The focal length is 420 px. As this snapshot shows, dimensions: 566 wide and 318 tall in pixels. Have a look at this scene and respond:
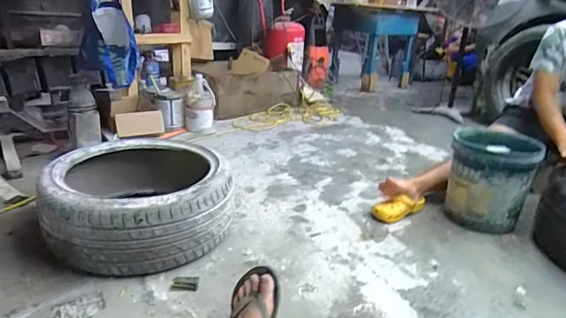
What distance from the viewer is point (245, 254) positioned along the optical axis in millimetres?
1336

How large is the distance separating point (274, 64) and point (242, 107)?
1.250ft

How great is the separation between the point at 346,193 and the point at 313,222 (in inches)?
11.41

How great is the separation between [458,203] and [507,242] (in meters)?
0.207

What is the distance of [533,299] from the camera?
3.915 feet

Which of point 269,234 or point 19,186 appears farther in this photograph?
point 19,186

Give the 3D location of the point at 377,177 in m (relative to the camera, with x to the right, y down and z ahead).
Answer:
(0.434, 0.084, 1.954)

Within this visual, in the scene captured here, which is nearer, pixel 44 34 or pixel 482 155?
pixel 482 155

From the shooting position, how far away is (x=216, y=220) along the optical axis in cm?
128.1

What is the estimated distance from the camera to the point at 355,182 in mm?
1882

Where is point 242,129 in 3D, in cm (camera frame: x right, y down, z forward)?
(-23.5, -17.3, 249.0)

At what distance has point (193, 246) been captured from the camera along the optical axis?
124.4 centimetres

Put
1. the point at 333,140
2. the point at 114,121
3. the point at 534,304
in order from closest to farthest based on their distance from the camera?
the point at 534,304 → the point at 114,121 → the point at 333,140

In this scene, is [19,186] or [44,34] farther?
[44,34]

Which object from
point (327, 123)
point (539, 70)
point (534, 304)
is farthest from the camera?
point (327, 123)

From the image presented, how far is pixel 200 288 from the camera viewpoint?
3.860 feet

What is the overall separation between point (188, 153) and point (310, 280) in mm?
669

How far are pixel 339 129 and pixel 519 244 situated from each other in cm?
132.3

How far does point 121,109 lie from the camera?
7.283 ft

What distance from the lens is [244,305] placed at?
92.7cm

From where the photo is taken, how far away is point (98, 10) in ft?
5.951

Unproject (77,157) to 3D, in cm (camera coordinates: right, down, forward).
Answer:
(-68.4, -0.5, 141.0)

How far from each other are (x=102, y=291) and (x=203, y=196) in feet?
1.196
